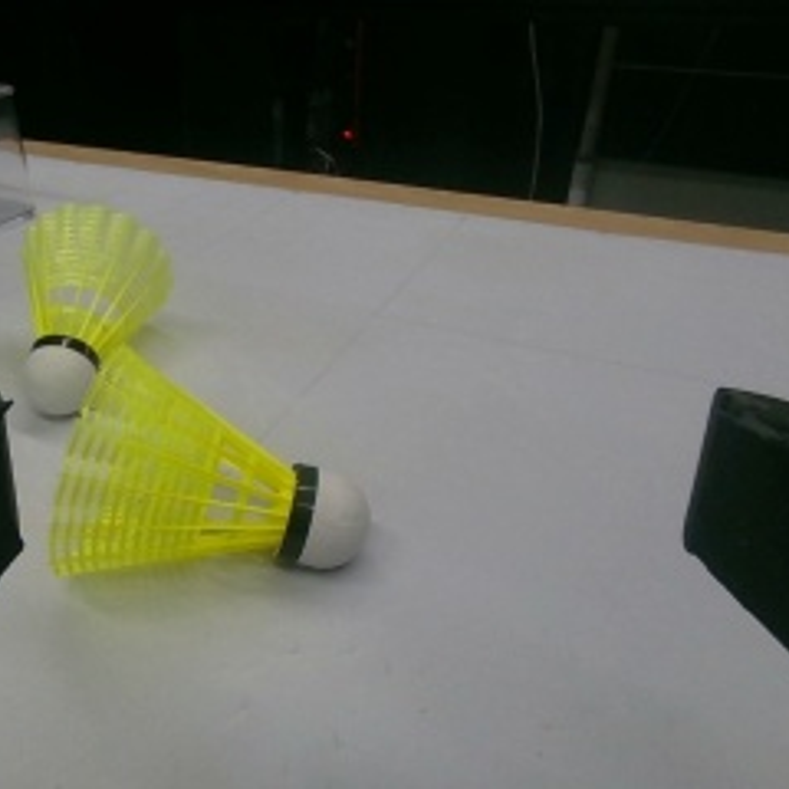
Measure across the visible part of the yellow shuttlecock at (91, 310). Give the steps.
Real span ≈ 4.9 cm
Opposite edges: (31, 310), (156, 310)
Span in the image = 156 - 31 = 125 px
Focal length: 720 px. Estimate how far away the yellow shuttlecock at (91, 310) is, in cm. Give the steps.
Distance = focal length * real span / span in the image = 720 * 4.9 / 125 = 28.2 cm
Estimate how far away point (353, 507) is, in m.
0.191
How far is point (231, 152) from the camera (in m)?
1.577
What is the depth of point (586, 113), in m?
1.456
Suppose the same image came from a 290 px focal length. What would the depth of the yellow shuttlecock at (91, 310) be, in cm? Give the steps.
Distance = focal length * real span / span in the image = 290 * 4.9 / 125 = 11.4 cm
